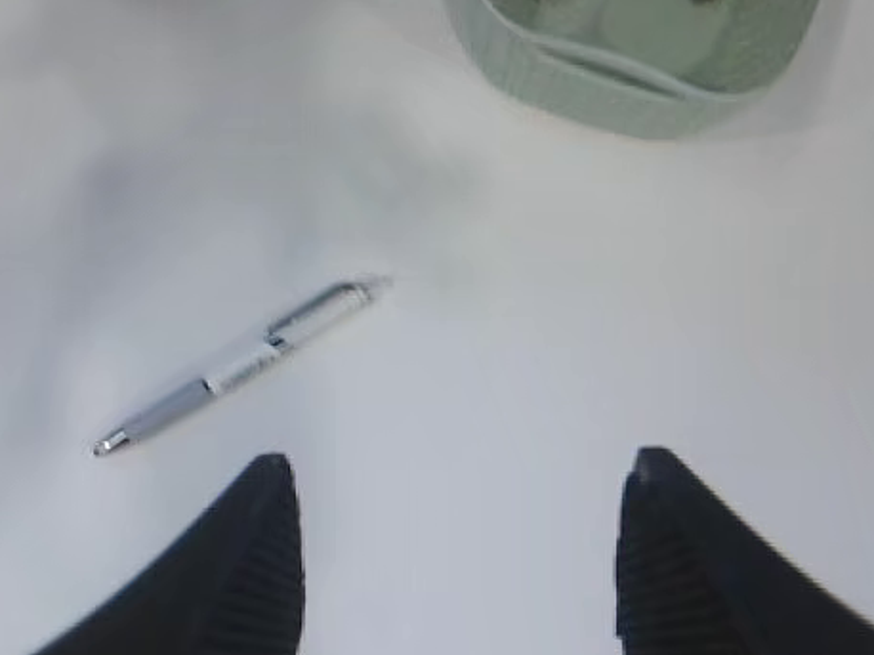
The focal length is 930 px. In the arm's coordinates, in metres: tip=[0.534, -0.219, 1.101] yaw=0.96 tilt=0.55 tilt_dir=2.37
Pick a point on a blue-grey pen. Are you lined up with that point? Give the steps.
Blue-grey pen: pixel (256, 354)
Where the gripper would land: (379, 416)
Offset right in the image ~ -0.056 m
Offset up in the image ~ 0.029 m
Image right, in the arm's axes = (cos(yaw), sin(yaw)) = (cos(0.96), sin(0.96)) = (0.574, 0.819)
Image up, in the arm's axes = (-sin(yaw), cos(yaw)) = (-0.819, 0.574)
Move = offset right * image right + offset up * image up = -0.056 * (0.574, 0.819) + 0.029 * (-0.819, 0.574) = (-0.056, -0.029) m
Target = tip + move = (0.534, -0.219) + (-0.056, -0.029) = (0.478, -0.248) m
Length of the move = sqrt((-0.056)**2 + (-0.029)**2) = 0.063 m
Lined up (within 0.02 m)? 0.063 >= 0.02, so no
